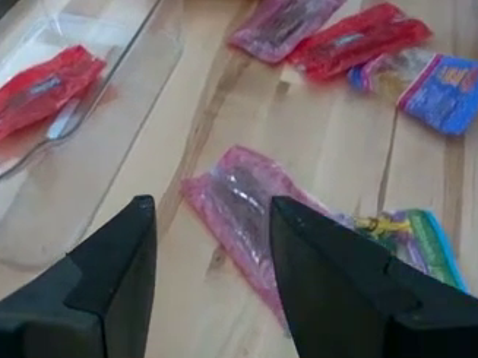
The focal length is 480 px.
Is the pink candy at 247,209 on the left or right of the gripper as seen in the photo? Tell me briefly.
Confirmed: right.
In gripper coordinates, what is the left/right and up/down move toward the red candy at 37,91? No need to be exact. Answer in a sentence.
The alignment correction needed for the red candy at 37,91 in the end effector's frame is 11 cm to the left and 4 cm down.
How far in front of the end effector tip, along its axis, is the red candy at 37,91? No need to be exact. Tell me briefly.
About 26 cm, forward only.
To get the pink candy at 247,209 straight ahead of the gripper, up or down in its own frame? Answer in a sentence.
To aim directly at the pink candy at 247,209, the end effector must shift, in its own frame, down.
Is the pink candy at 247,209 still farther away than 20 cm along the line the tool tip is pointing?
no
